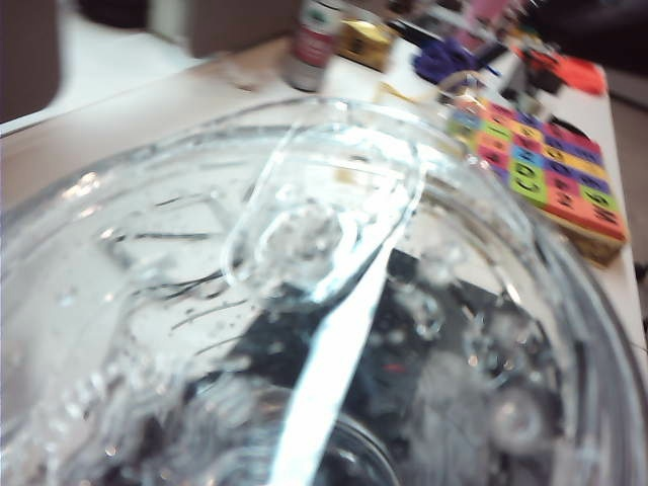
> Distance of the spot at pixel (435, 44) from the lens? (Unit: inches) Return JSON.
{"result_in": 36.8}
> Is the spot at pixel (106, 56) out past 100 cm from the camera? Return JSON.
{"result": false}
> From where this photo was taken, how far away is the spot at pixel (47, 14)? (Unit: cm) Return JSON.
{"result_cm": 43.2}
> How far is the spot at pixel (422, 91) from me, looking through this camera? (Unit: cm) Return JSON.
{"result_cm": 92.9}
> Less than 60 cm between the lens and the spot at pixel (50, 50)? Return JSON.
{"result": true}
